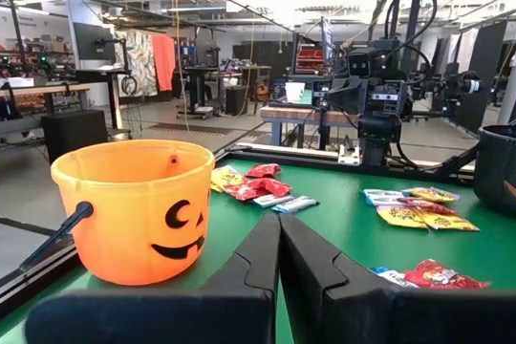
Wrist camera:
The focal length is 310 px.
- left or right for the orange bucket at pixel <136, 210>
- Left
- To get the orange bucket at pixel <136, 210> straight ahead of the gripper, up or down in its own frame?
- Down
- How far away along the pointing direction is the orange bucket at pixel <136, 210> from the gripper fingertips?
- 16.3 cm
